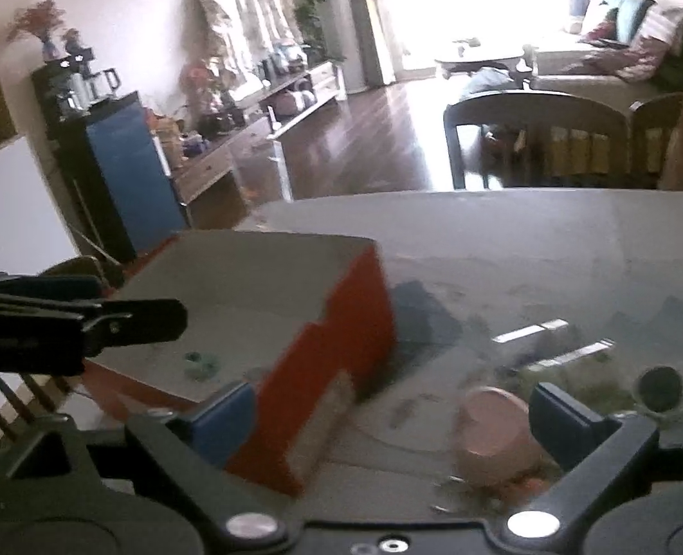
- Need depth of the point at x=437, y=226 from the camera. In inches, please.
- ~25.4 inches
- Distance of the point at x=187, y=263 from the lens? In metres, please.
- ~0.589 metres
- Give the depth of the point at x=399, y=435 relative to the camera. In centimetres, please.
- ~38.0 centimetres
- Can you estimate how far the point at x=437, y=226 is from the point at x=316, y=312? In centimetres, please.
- ~22.6 centimetres
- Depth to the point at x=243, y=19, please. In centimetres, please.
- ~347.6 centimetres
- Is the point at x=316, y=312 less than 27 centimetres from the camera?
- No
